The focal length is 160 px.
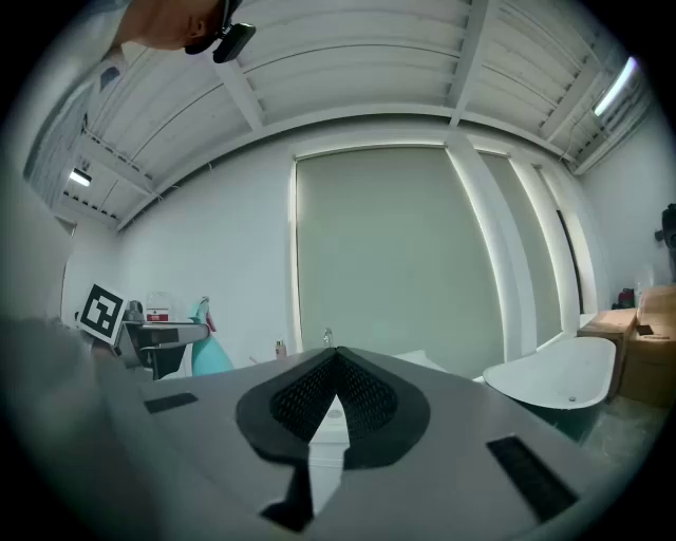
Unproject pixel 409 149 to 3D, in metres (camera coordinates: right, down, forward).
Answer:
(0.745, -1.264, 1.368)

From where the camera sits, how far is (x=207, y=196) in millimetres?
1333

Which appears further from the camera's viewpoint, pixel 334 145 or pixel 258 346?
pixel 334 145

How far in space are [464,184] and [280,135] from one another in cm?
197.3

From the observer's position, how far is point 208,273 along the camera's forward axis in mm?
1099

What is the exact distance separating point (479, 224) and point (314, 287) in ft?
5.011

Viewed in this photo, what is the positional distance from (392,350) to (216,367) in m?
1.058

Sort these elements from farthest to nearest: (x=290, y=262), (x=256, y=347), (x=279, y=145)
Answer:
(x=279, y=145) → (x=290, y=262) → (x=256, y=347)

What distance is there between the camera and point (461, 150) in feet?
3.800

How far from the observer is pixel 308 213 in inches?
51.12

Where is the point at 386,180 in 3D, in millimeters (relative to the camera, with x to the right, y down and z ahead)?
(429, -806, 1300)

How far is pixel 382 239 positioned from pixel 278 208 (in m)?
0.836

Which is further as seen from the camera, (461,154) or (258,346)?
(461,154)

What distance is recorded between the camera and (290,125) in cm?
119.4

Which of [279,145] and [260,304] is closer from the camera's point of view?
[260,304]

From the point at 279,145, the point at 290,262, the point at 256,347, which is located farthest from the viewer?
the point at 279,145

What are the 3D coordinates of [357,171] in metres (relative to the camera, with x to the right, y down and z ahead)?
(0.178, -0.913, 1.350)

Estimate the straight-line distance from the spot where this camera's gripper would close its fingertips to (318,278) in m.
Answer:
1.066

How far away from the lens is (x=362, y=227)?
1.217 m

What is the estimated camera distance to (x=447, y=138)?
1241 mm

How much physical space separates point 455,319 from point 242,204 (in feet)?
6.389

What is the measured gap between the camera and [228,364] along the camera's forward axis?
217 millimetres

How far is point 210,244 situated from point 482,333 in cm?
234.6

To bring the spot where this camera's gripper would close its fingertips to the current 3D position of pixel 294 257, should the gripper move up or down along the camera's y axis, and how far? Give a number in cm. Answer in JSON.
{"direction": "up", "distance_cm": 14.6}

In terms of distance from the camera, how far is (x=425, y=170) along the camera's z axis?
4.234 ft

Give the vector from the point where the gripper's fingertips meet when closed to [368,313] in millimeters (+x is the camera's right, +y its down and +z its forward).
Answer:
(211, 250, 962)

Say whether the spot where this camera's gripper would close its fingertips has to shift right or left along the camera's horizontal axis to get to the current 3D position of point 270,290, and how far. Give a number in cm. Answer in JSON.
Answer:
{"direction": "left", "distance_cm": 43.5}
